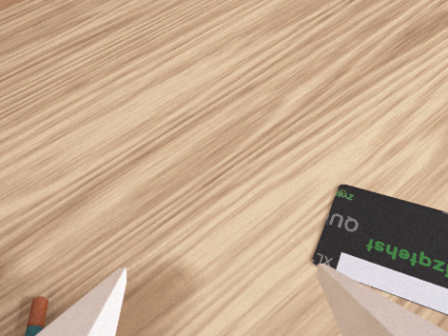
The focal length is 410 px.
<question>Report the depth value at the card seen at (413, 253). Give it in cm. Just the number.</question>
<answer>19.6</answer>
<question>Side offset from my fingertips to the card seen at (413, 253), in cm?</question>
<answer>right: 9.4</answer>
